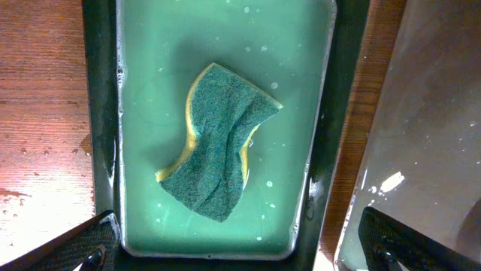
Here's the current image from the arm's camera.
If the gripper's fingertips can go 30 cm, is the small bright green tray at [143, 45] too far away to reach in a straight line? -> Nope
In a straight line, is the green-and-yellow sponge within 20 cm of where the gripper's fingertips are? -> Yep
